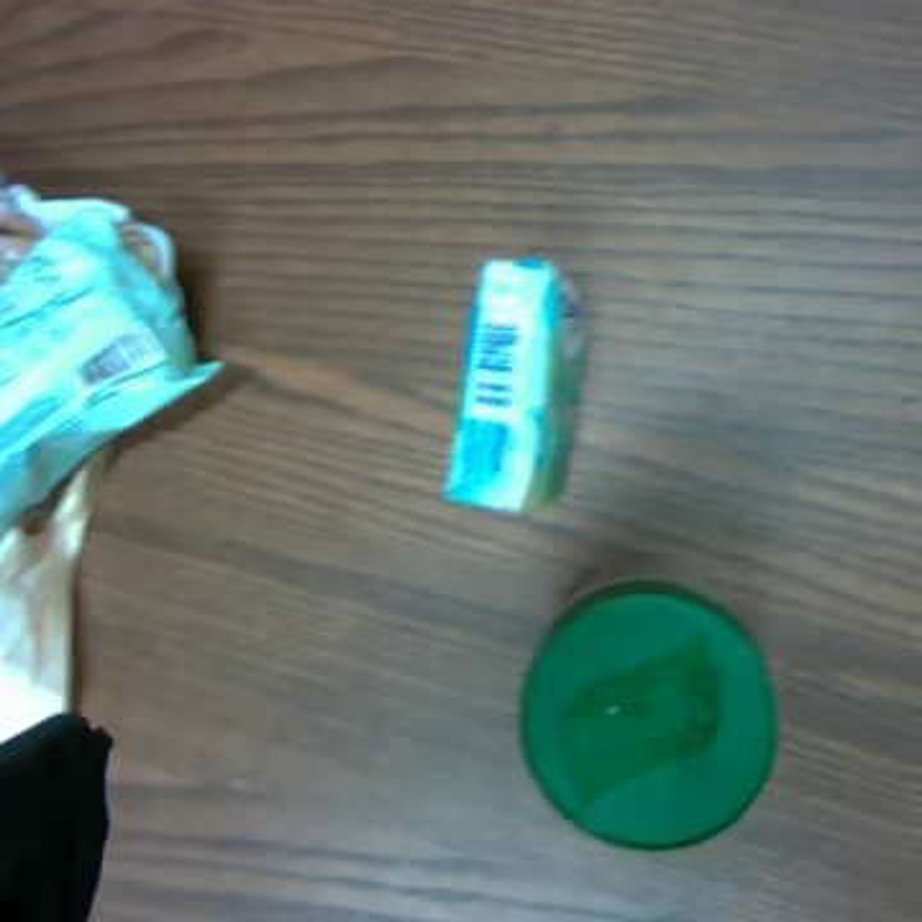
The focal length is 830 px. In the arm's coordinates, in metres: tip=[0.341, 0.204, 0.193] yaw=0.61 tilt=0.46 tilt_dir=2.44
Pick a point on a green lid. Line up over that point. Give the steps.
Green lid: at (646, 708)
Spot straight below the gripper: (604, 601)
Error right in the picture ≈ 0.011 m
Error up in the picture ≈ -0.026 m
Picture right, in the arm's axes = (cos(yaw), sin(yaw)) = (cos(0.61), sin(0.61)) = (0.820, 0.573)
Picture up, in the arm's axes = (-sin(yaw), cos(yaw)) = (-0.573, 0.820)
Move = error right × picture right + error up × picture up = 0.011 × (0.820, 0.573) + (-0.026) × (-0.573, 0.820) = (0.024, -0.015) m
Goal = tip + move = (0.341, 0.204) + (0.024, -0.015) = (0.365, 0.189) m
Length of the move = √(0.024² + (-0.015)²) = 0.028 m
Lined up before moving (within 0.02 m)? 0.028 ≥ 0.02, so no
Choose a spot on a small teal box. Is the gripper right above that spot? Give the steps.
Small teal box: at (528, 344)
Spot straight below the gripper: (604, 601)
Error right in the picture ≈ -0.025 m
Error up in the picture ≈ 0.070 m
Picture right, in the arm's axes = (cos(yaw), sin(yaw)) = (cos(0.61), sin(0.61)) = (0.820, 0.573)
Picture up, in the arm's axes = (-sin(yaw), cos(yaw)) = (-0.573, 0.820)
Move = error right × picture right + error up × picture up = -0.025 × (0.820, 0.573) + 0.070 × (-0.573, 0.820) = (-0.061, 0.043) m
Goal = tip + move = (0.341, 0.204) + (-0.061, 0.043) = (0.280, 0.247) m
Length of the move = √((-0.061)² + 0.043²) = 0.075 m
Lined up (within 0.02 m)? 0.075 ≥ 0.02, so no
